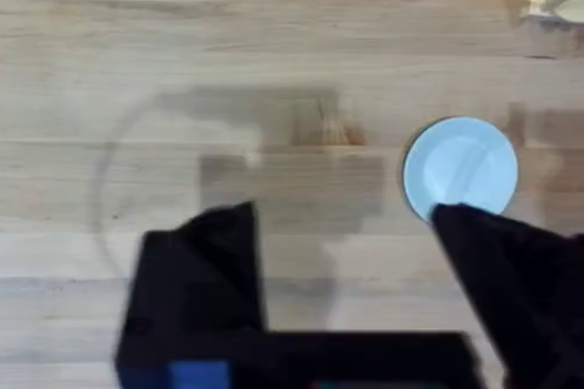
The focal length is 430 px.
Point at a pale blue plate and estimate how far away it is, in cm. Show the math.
Position in the image: (460, 167)
Endpoints: (401, 173), (518, 161)
Span in the image = sqrt((518 - 401)**2 + (173 - 161)**2) = 118 px
Physical span ~ 11.8 cm
Distance from the camera = focal length * physical span / span in the image = 430 * 11.8 / 118 = 43.0 cm
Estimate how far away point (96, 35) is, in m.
0.418
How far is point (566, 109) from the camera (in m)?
0.434
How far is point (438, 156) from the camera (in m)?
0.431
